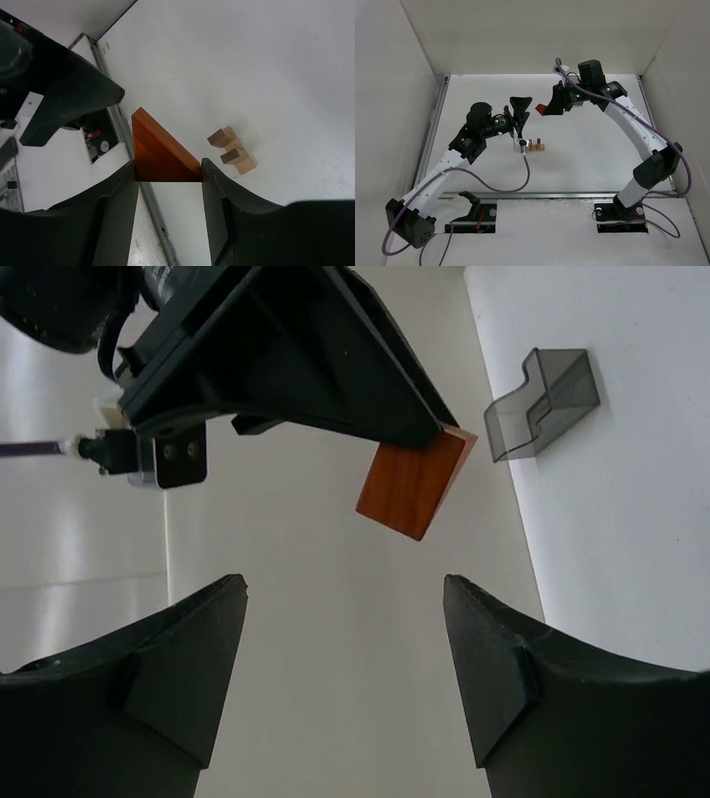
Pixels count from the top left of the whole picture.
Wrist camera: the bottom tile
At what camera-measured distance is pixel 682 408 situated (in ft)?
1.248

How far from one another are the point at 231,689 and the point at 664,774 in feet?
1.916

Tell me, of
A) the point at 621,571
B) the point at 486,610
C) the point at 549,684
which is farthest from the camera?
the point at 621,571

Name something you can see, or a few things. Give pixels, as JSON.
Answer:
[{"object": "translucent dark grey bin", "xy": [540, 401]}]

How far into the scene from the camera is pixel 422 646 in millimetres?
616

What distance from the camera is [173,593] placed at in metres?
0.592

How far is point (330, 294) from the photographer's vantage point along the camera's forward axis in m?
0.140

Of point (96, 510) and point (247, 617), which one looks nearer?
point (247, 617)

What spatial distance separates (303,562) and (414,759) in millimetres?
307

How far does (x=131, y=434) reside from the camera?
0.221 m

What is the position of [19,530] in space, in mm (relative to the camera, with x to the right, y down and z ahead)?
(-669, -13, 848)

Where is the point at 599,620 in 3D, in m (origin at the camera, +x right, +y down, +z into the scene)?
(0.292, 0.100, 0.521)

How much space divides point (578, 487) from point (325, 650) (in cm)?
39.1

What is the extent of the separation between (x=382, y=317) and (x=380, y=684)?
50.2 cm

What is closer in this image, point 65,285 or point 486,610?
point 486,610

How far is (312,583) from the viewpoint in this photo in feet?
2.031

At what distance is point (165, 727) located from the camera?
92 mm

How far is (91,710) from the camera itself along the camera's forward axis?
0.220 feet
